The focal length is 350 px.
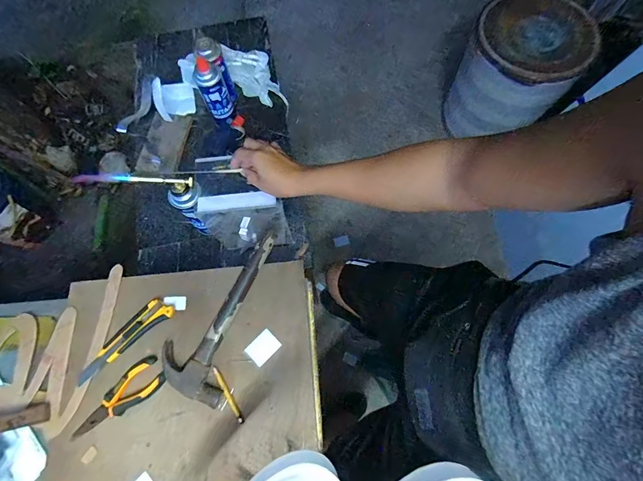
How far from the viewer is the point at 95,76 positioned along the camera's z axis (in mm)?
1577

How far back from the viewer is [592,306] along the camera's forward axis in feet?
0.95

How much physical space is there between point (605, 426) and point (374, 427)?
0.43 meters

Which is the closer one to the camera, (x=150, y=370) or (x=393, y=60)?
(x=150, y=370)

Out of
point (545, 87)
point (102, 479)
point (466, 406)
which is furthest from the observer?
point (545, 87)

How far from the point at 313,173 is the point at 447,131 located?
48.24 inches

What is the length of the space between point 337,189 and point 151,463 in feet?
1.66

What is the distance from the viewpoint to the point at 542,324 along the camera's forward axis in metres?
0.34

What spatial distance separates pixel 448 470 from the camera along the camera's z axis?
387 mm

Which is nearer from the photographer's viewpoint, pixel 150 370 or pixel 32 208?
pixel 150 370

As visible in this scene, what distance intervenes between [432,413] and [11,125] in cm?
160.0

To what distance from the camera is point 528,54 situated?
1126mm

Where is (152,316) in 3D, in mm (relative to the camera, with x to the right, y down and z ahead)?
(-283, 127, 583)

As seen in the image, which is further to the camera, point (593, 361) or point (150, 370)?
point (150, 370)

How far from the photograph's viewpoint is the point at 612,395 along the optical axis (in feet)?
0.92

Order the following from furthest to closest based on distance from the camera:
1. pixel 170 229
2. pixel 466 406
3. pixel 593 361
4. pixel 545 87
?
pixel 545 87 → pixel 170 229 → pixel 466 406 → pixel 593 361

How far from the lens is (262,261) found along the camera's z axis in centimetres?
60.5

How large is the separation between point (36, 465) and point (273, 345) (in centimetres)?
40.6

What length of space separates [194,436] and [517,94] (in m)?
1.39

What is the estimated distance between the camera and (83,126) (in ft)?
4.87

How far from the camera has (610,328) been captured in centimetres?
26.7

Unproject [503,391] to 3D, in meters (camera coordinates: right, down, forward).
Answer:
(0.198, 0.165, 0.378)

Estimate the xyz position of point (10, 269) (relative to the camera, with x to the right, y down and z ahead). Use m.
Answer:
(-1.231, 0.117, 1.376)
